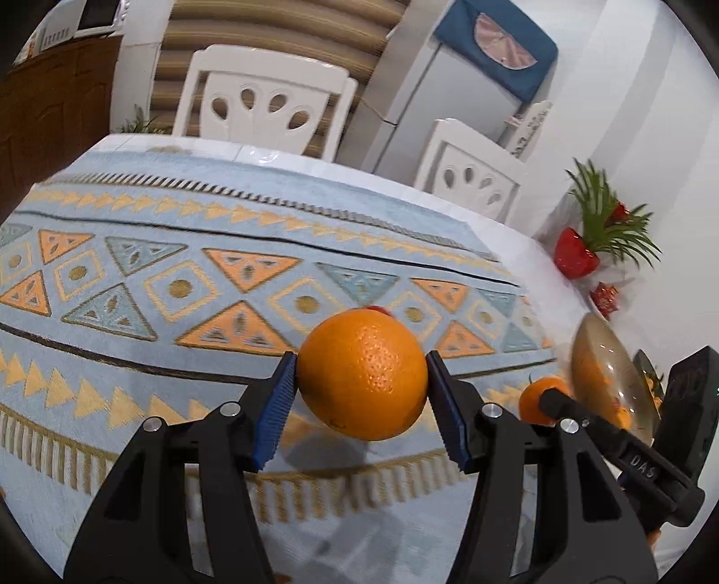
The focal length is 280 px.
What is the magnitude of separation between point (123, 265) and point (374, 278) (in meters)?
0.225

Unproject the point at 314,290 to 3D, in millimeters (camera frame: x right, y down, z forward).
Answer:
(-36, 2, 224)

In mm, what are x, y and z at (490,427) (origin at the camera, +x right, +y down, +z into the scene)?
(38, 40, 67)

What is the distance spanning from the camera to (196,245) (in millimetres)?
203

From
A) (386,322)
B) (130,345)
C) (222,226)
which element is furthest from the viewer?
(222,226)

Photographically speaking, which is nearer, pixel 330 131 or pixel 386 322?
pixel 386 322

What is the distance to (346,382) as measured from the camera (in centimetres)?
9.1

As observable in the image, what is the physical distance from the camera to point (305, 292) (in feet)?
0.719

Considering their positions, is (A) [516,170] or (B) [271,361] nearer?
(B) [271,361]

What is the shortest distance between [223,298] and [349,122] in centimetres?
151.5

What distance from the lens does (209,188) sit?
0.254 meters

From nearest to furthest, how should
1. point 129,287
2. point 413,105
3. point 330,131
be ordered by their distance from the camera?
1. point 129,287
2. point 330,131
3. point 413,105

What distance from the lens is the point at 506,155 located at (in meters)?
0.615

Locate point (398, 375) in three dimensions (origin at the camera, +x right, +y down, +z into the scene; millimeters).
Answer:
(14, 30, 93)

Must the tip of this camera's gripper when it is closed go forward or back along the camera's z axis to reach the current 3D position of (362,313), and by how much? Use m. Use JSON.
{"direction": "back", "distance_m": 0.022}

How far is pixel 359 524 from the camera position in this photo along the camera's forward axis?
0.388 ft

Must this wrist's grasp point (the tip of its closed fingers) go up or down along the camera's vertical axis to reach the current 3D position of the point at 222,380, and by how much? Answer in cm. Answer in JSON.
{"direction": "down", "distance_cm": 2.1}

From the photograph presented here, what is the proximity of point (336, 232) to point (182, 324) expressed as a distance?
17.8 cm

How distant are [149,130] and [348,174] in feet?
5.204

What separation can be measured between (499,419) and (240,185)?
32.8 centimetres

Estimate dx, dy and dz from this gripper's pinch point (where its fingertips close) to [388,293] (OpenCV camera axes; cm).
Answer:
(2.7, -3.0, 12.7)

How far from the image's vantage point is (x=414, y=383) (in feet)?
0.317

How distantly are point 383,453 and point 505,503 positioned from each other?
0.133m

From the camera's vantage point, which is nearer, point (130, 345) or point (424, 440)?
point (130, 345)

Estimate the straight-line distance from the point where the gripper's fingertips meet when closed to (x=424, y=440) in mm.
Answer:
97

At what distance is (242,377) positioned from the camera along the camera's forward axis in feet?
0.510

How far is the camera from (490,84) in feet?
2.641
